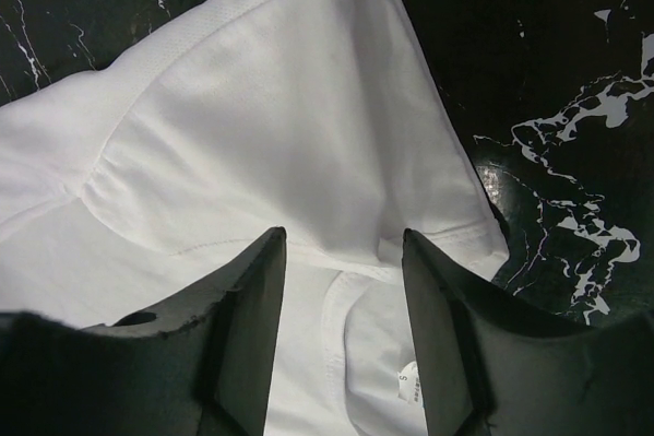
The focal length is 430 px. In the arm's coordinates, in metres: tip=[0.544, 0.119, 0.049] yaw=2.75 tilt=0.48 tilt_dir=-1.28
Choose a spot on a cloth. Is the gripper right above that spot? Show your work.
Cloth: pixel (282, 105)
Going straight down, the gripper lands at: (362, 201)
Gap right in the image ≈ -0.032 m
Gap up in the image ≈ 0.038 m
Image right, in the arm's axes = (cos(yaw), sin(yaw)) = (cos(2.75), sin(2.75)) = (-0.924, 0.382)
Image up, in the arm's axes = (-sin(yaw), cos(yaw)) = (-0.382, -0.924)
Move = gap right × image right + gap up × image up = -0.032 × (-0.924, 0.382) + 0.038 × (-0.382, -0.924) = (0.015, -0.047) m
Target = tip + move = (0.544, 0.119) + (0.015, -0.047) = (0.559, 0.072) m
Length of the move = √(0.015² + (-0.047)²) = 0.049 m
Lined up (within 0.02 m)? 0.049 ≥ 0.02, so no
